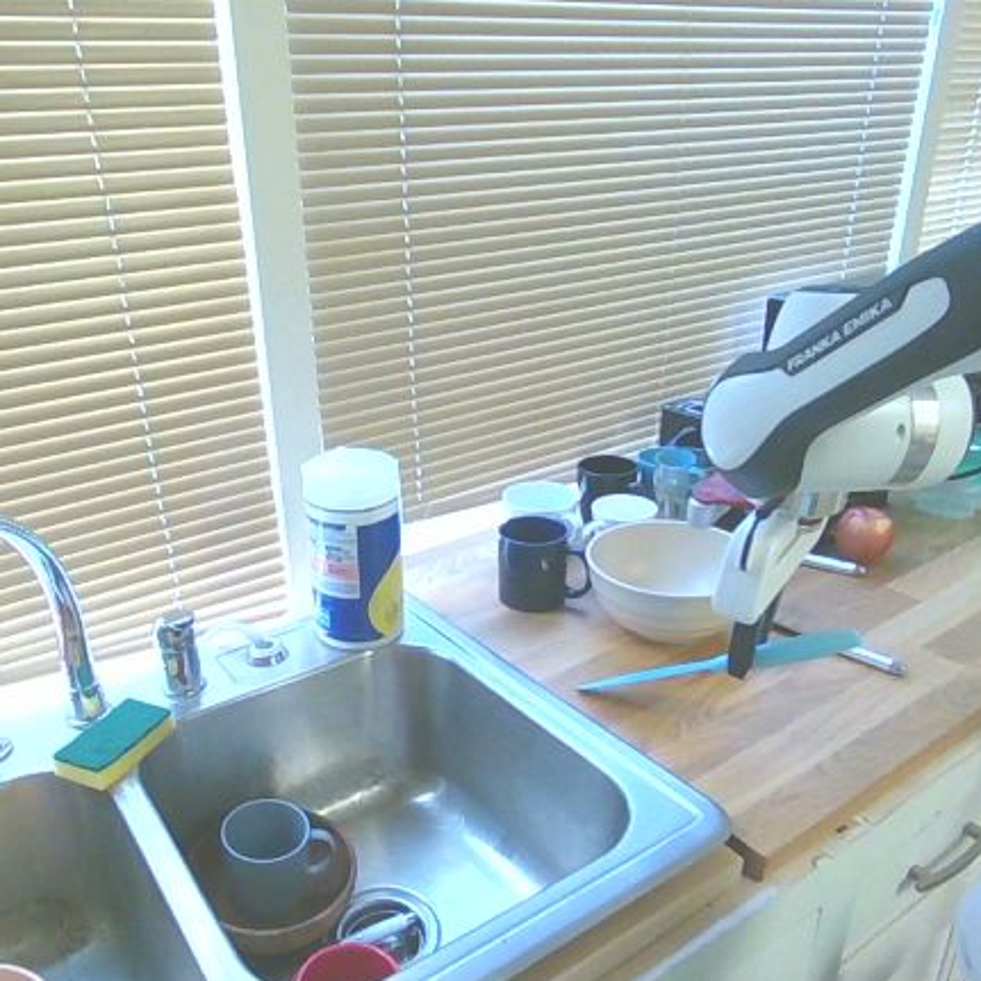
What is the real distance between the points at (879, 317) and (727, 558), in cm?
25.6
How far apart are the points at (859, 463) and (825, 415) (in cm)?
8.1
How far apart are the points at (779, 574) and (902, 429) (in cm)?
18.9
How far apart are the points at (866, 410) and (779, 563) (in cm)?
23.2
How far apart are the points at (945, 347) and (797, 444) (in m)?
0.118
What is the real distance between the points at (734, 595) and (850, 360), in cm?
24.6
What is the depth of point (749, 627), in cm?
79.4
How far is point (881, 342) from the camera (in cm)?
49.7
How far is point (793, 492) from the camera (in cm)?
61.8
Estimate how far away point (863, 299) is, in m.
0.510
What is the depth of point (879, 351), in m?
0.499
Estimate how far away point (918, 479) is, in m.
0.616
